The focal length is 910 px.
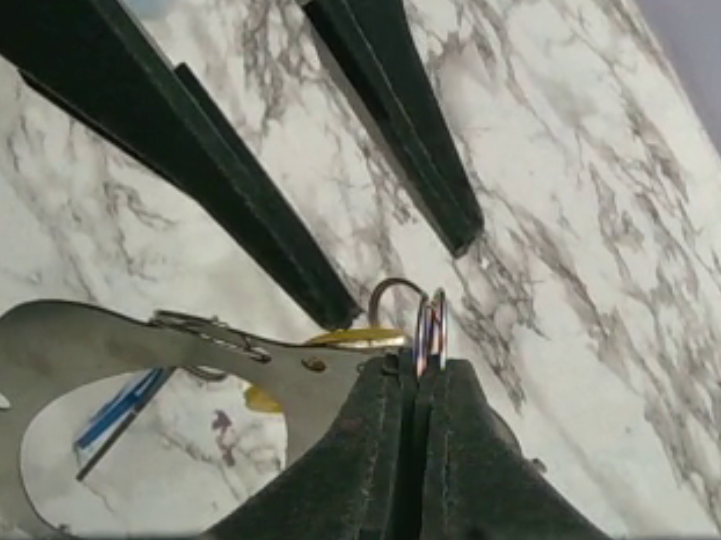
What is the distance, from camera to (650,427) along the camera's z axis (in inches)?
21.00

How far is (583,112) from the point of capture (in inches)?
25.71

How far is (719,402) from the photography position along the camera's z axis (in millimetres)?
580

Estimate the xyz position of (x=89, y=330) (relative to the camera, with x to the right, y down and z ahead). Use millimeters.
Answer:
(-50, 11, 175)

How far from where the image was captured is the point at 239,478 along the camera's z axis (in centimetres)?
39.3

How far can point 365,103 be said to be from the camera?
14.8 cm

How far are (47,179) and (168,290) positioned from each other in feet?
0.232

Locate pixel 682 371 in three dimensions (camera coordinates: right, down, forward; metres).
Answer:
(0.210, 0.067, 0.574)

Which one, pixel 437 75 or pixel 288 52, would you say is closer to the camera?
pixel 288 52

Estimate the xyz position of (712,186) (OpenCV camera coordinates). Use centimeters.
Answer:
(28.2, -6.7, 70.2)

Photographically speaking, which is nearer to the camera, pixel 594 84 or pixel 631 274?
pixel 631 274

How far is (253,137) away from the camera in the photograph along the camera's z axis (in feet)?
1.585

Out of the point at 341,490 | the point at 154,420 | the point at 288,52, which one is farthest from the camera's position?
the point at 288,52

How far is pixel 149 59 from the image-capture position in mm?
126

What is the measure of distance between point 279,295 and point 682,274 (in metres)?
0.320

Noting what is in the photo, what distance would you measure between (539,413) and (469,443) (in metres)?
0.406

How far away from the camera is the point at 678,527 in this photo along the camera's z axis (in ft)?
1.665

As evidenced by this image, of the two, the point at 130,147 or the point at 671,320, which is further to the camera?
the point at 671,320

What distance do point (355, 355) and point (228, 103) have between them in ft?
1.165

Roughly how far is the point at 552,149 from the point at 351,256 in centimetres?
20.5

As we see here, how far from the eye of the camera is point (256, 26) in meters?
0.522

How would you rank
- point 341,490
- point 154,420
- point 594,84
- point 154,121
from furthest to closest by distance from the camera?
point 594,84
point 154,420
point 154,121
point 341,490

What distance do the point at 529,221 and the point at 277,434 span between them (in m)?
0.235
